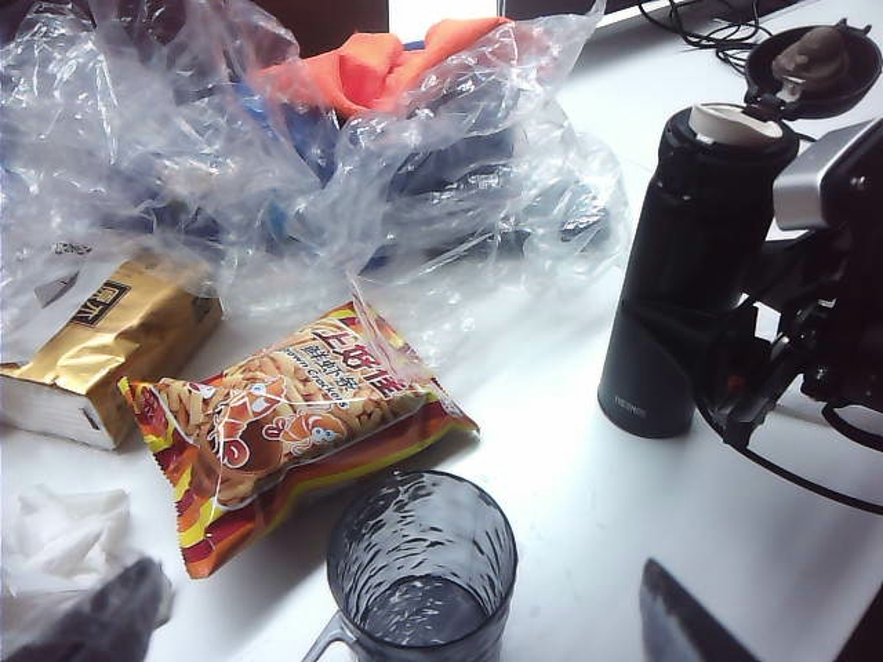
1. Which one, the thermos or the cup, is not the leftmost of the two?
the thermos
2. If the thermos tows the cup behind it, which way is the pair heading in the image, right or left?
right
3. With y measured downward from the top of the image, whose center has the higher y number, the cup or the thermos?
the cup
